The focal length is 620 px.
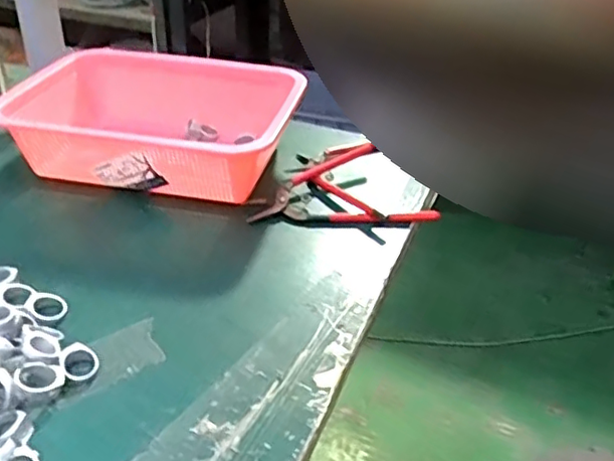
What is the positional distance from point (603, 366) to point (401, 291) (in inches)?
20.18

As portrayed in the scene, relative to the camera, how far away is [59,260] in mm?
495

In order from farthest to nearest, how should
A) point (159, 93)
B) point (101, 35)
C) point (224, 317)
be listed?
point (101, 35)
point (159, 93)
point (224, 317)

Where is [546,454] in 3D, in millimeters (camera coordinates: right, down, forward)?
(459, 430, 1189)

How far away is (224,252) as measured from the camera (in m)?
0.51

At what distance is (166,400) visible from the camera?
0.38 meters

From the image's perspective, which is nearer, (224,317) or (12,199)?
(224,317)

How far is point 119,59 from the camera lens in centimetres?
66.1

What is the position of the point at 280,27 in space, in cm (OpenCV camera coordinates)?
(-9.1, -70.2, 214.9)

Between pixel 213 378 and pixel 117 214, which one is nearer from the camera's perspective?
pixel 213 378

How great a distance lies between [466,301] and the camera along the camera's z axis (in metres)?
1.64

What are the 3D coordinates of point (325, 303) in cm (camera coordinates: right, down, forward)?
(1.3, 5.4, 46.0)

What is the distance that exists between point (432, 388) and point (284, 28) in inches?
53.11

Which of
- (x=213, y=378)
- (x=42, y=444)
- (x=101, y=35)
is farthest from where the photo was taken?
(x=101, y=35)

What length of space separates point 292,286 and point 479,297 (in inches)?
49.46

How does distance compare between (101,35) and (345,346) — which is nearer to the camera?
(345,346)

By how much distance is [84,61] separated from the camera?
65.8 cm

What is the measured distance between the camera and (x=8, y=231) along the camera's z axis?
537mm

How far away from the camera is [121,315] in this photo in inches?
17.59

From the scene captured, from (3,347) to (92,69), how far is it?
1.224ft

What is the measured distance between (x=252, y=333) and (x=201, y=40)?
1859 mm

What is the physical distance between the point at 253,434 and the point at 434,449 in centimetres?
91.2

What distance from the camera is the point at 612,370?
1364mm
